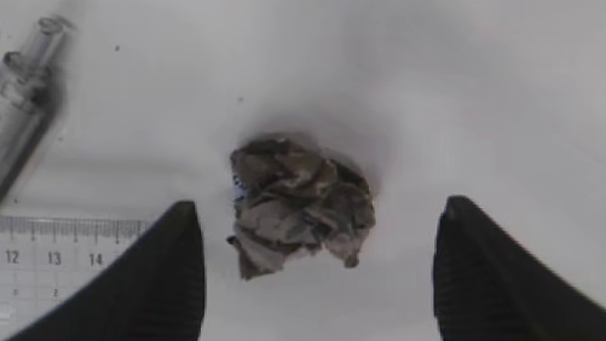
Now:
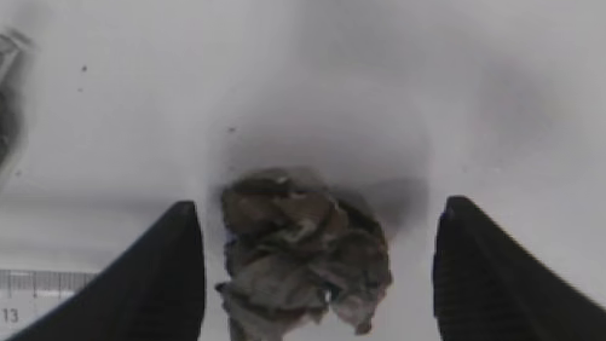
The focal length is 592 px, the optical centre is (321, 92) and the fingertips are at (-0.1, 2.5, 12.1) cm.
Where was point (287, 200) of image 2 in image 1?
[286, 157]
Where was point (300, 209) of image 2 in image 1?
[297, 163]
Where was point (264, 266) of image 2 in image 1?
[267, 208]
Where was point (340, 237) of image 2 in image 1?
[331, 186]
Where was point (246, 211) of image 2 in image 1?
[252, 164]
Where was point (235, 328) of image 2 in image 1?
[244, 263]
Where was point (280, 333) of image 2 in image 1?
[280, 261]
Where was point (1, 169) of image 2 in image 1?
[46, 135]
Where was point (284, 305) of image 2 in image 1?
[284, 239]
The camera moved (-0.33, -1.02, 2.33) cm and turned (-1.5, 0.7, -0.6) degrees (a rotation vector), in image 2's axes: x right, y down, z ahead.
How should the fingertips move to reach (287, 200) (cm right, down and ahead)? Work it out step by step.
Match in image 1: (286, 157)
Lens distortion: small
Corrected for the turn = (286, 157) rotated by (1.5, -0.7, 0.6) degrees = (278, 141)
Parallax in y = 141 - 200 = -59 px
Pixels from centre = 141 - 92 = 49 px
Depth = (focal length · move down - pixels from centre · move ahead) / parallax = (592 · (-1.02) - 49 · 2.33) / (-59) = (-603.84 - 114.17) / (-59) = -718.01 / (-59) = 12.2 cm
Right of the camera = (x - centre x) · depth / focal length = (287 - 321) · 12.2 / 592 = -0.7 cm
Down from the camera = (y - centre y) · depth / focal length = (200 - 92) · 12.2 / 592 = 2.2 cm
Offset = (right, down, depth) - fingertips = (-0.7, 2.2, 12.2) - (-0.1, 2.5, 12.1) = (-0.6, -0.3, 0.1) cm
Is that point where the fingertips would close? yes
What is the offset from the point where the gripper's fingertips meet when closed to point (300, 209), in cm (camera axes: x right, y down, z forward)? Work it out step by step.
Match in image 1: (297, 163)
Lens distortion: small
Corrected for the turn = (297, 163) rotated by (1.5, -0.7, 0.6) degrees = (289, 147)
Parallax in y = 147 - 209 = -62 px
Pixels from centre = 147 - 92 = 55 px
Depth = (focal length · move down - pixels from centre · move ahead) / parallax = (592 · (-1.02) - 55 · 2.33) / (-62) = (-603.84 - 128.15) / (-62) = -731.99 / (-62) = 11.8 cm
Right of the camera = (x - centre x) · depth / focal length = (300 - 321) · 11.8 / 592 = -0.4 cm
Down from the camera = (y - centre y) · depth / focal length = (209 - 92) · 11.8 / 592 = 2.3 cm
Offset = (right, down, depth) - fingertips = (-0.4, 2.3, 11.8) - (-0.1, 2.5, 12.1) = (-0.3, -0.2, -0.3) cm
Is that point where the fingertips would close? yes
